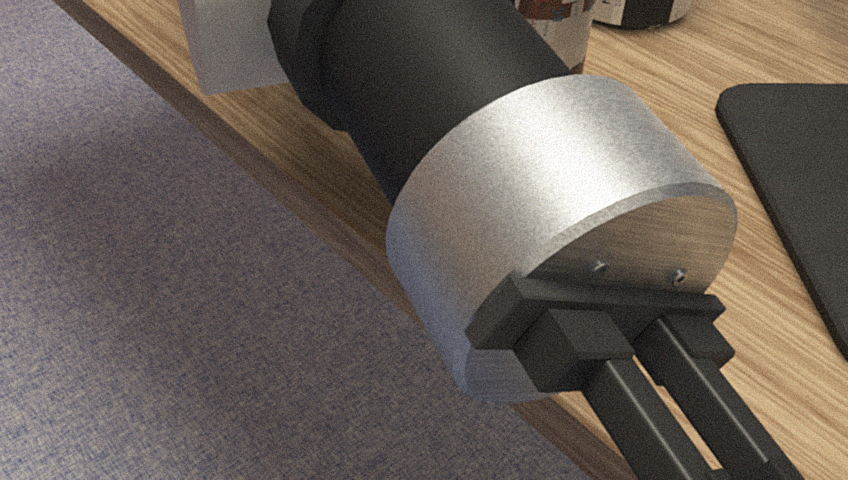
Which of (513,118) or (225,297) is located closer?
(513,118)

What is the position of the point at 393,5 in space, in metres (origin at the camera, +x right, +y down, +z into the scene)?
(-0.009, -0.066, 0.240)

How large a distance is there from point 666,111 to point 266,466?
36.35 inches

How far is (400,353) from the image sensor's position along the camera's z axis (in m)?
1.399

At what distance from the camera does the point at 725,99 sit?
1.579ft

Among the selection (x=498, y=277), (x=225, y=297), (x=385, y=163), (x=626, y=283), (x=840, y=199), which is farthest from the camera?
(x=225, y=297)

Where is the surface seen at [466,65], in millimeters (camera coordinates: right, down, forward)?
(11, -45, 222)

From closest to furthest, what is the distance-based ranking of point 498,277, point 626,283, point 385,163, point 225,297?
point 498,277, point 626,283, point 385,163, point 225,297

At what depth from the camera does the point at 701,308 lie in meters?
0.225

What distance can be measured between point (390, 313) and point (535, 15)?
42.26 inches

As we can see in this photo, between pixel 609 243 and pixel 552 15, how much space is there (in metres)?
0.261

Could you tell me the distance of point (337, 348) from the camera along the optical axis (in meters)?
1.403

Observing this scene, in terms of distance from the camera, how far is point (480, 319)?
185 millimetres

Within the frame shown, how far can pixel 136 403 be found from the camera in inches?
51.53

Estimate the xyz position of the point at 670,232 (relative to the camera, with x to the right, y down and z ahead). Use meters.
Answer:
(0.057, -0.002, 0.198)

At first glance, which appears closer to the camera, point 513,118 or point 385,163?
point 513,118

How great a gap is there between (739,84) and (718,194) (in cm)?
32.8

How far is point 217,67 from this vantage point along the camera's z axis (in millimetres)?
284

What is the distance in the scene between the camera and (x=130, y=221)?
63.62 inches

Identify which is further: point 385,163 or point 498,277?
point 385,163

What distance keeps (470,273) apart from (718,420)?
6.9 centimetres

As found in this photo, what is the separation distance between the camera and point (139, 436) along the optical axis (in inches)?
49.82

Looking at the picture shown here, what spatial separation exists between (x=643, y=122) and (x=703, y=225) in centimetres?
2.8
